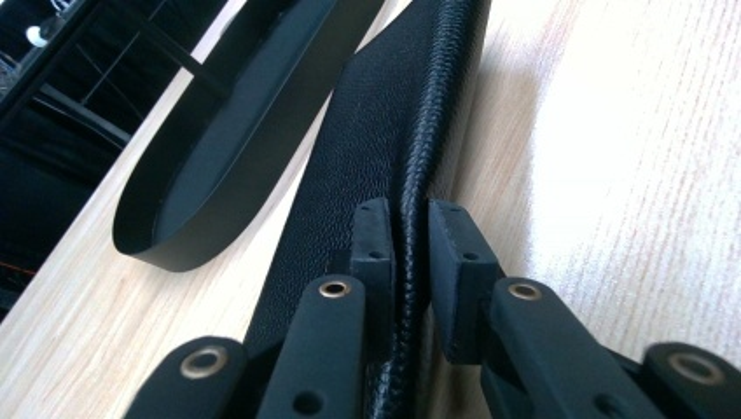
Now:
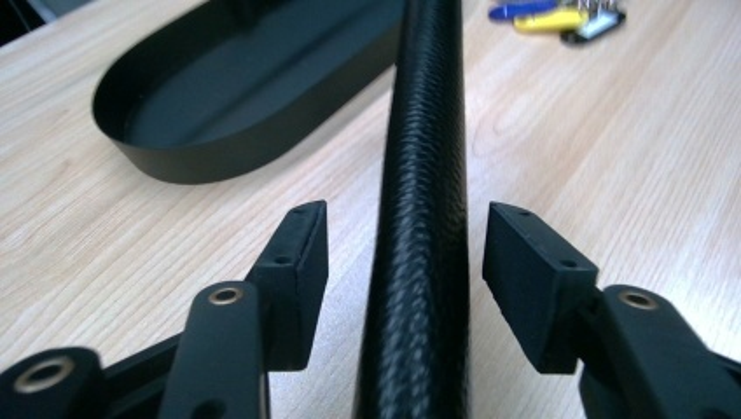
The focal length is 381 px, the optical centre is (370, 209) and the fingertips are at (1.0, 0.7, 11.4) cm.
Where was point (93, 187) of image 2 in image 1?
[137, 296]
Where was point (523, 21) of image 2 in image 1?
out of view
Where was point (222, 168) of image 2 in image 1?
[217, 238]
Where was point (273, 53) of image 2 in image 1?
[247, 113]
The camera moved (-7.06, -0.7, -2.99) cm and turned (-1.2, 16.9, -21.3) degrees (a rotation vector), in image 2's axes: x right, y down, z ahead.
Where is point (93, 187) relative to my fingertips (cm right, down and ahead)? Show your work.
Match in image 1: (137, 296)
Lens distortion: small
Without the rotation = (137, 296) rotated by (1.2, -16.9, 21.3) degrees = (-77, 170)
Parallax in x = -77 - 93 = -170 px
Pixels from centre = -77 - 370 = -447 px
Depth = (focal length · move right - pixels from centre · move ahead) / parallax = (381 · (-7.06) - (-447) · (-2.99)) / (-170) = (-2689.86 - 1336.53) / (-170) = -4026.39 / (-170) = 23.7 cm
Right of the camera ≈ -17.5 cm
Down from the camera ≈ -1.4 cm
From the fingertips = (right, down, depth) - fingertips = (-17.5, -1.4, 23.7) - (1.0, 0.7, 11.4) = (-18.5, -2.1, 12.3) cm
Between the fingers? no
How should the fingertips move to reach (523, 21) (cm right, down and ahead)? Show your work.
Match in image 1: out of view, so can't triangulate
Estimated depth ≈ 26.7 cm
Right of the camera = (x - centre x) · depth / focal length = (523 - 370) · 26.7 / 381 = 10.7 cm
Down from the camera = (y - centre y) · depth / focal length = (21 - 209) · 26.7 / 381 = -13.2 cm
From the fingertips = (right, down, depth) - fingertips = (10.7, -13.2, 26.7) - (1.0, 0.7, 11.4) = (9.7, -13.9, 15.3) cm
Between the fingers? no
